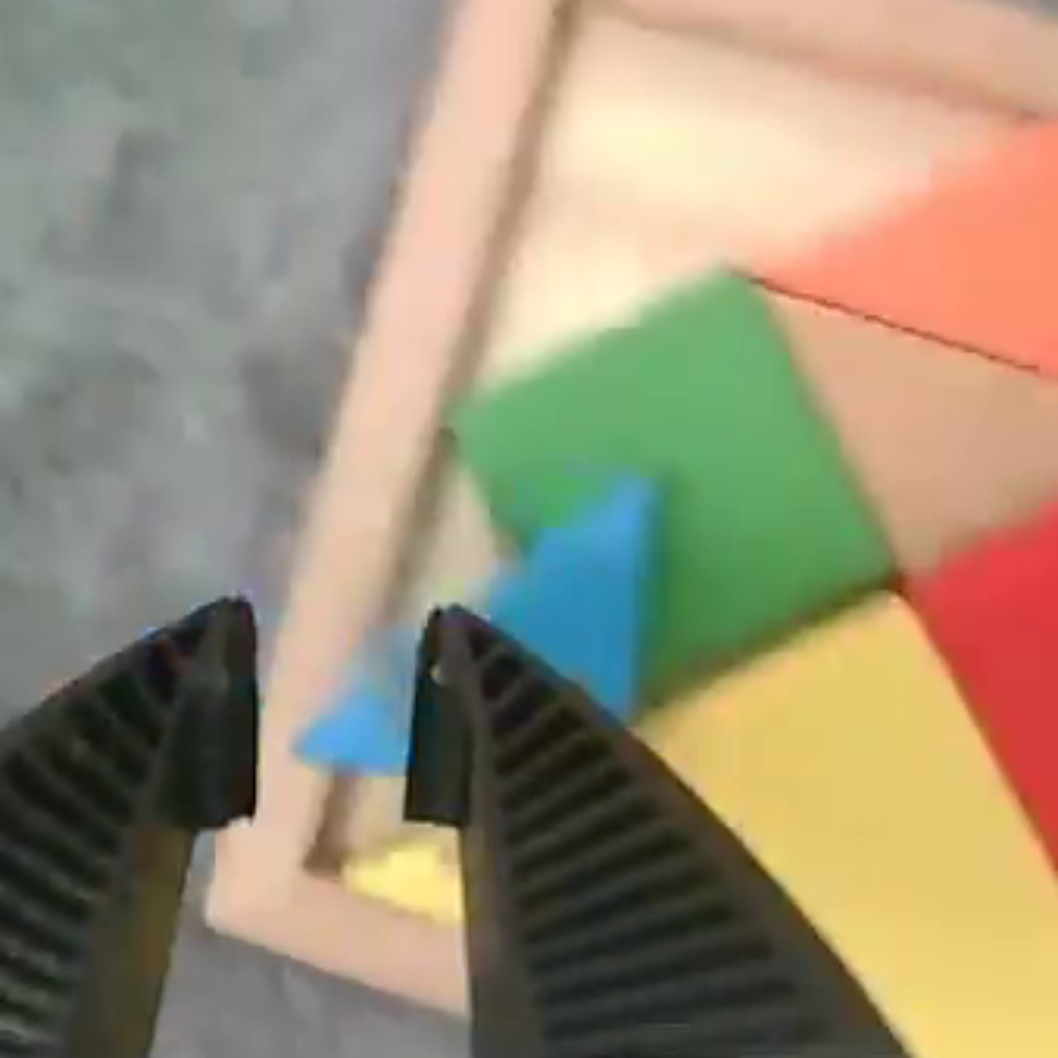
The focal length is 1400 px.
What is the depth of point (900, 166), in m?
0.156
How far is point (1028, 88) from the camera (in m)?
0.154
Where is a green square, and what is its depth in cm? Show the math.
Location: (691, 397)
Endpoints: (593, 339), (751, 648)
Size in pixels = √((751 - 593)² + (648 - 339)²) = 347 px
Real size ≈ 3.8 cm
Distance = focal length · real size / size in pixels = 1400 · 3.8 / 347 = 15.3 cm
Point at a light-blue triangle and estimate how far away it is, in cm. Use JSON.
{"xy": [572, 597], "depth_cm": 14.4}
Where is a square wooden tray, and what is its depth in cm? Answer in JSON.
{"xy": [628, 45], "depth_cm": 15.8}
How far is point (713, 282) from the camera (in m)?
0.151
